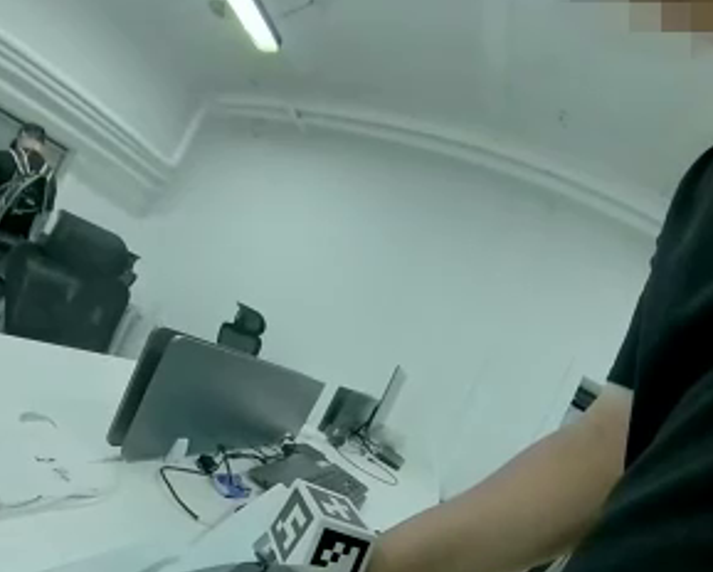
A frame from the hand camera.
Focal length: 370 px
[request] What distance separates the point at 309,237 from the camera (meters)? Use a full sentence.
[reply] Seen from the camera, the point at 309,237 lies at a depth of 3.13 m.
[request] camera to the point at 452,247 distance pls
Use meters. Use a full sentence.
[reply] The point at 452,247 lies at roughly 2.84 m from the camera.
[request] Taking depth into account, what's the distance between the point at 452,247 and the point at 309,237 (meters)? Use a full sentence.
[reply] The vector from the point at 452,247 to the point at 309,237 has a length of 1.12 m.
